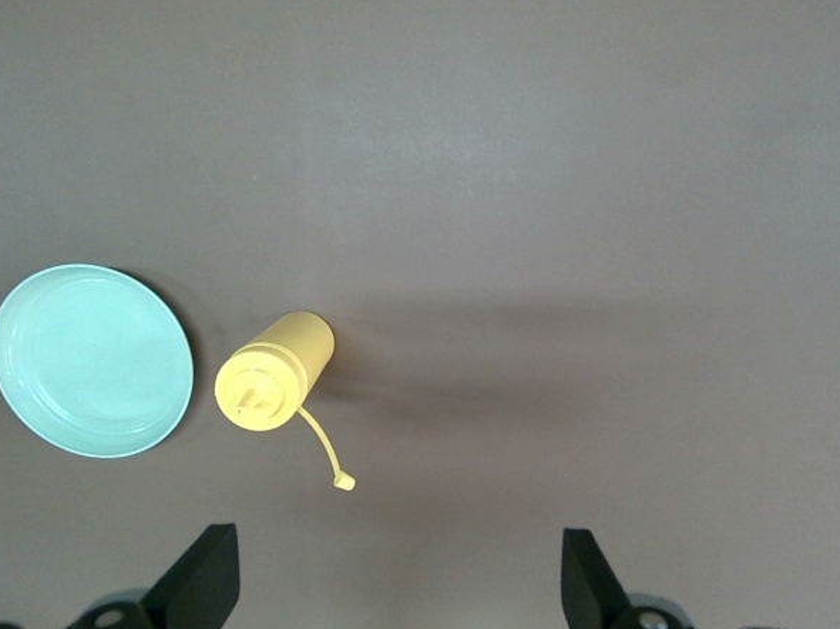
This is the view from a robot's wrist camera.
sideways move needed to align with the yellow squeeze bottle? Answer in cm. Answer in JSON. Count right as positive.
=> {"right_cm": -11.2}
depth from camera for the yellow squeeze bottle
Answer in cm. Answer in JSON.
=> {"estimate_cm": 39.1}
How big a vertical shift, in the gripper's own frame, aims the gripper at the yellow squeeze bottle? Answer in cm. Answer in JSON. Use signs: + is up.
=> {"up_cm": 0.4}
